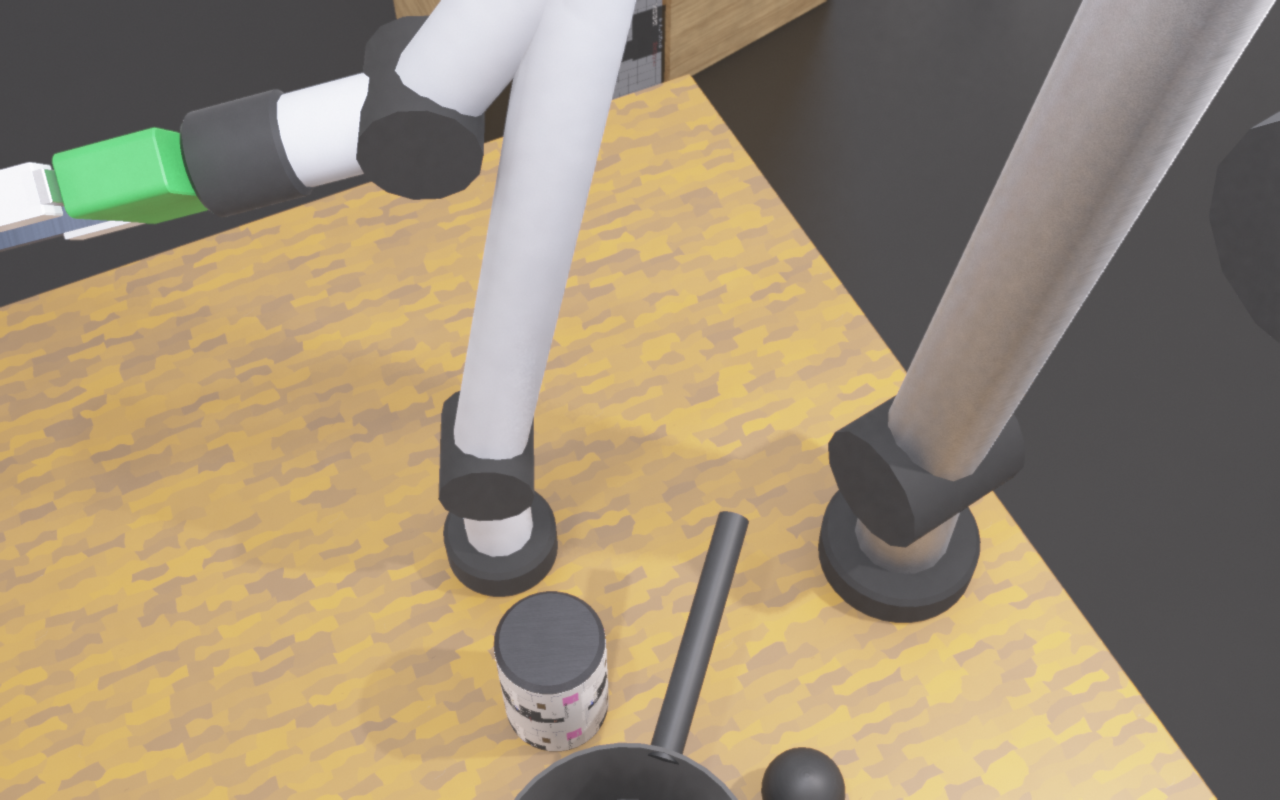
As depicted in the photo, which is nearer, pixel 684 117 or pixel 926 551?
pixel 926 551

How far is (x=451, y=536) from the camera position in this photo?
3.501 ft

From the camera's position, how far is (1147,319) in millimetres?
2230

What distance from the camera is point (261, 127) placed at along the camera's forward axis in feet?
2.396

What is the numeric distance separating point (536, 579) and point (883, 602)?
10.15 inches

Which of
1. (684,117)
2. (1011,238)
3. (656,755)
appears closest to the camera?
(1011,238)

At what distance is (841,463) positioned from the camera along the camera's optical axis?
98.2cm

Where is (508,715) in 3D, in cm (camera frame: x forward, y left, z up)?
(100.1, 9.2, -22.2)

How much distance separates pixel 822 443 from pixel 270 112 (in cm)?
57.1

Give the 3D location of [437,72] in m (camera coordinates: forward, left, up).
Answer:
(0.695, 0.099, 0.160)

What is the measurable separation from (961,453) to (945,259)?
1.452m

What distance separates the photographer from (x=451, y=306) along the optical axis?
1.237 m

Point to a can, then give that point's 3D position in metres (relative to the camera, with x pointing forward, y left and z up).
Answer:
(553,670), at (0.925, 0.056, -0.176)

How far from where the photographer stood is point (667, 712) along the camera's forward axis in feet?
3.024

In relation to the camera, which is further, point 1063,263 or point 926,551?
point 926,551

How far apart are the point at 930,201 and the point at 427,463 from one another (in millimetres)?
1441

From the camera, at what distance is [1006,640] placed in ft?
3.465

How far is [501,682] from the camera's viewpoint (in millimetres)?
956
